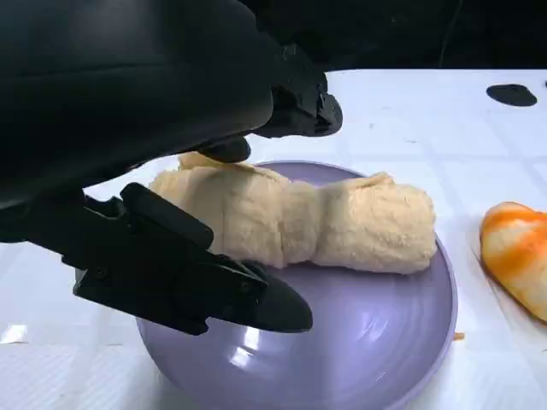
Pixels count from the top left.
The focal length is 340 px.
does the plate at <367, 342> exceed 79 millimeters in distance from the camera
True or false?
true
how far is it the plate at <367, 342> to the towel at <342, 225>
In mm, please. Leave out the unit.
70
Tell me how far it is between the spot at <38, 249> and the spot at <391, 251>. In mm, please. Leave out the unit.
260
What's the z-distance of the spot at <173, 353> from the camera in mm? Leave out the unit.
180
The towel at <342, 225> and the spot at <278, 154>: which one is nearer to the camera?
towel at <342, 225>
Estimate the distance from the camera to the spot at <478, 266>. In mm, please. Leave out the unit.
238
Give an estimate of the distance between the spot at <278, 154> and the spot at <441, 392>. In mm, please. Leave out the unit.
239
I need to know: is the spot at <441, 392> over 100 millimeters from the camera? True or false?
true
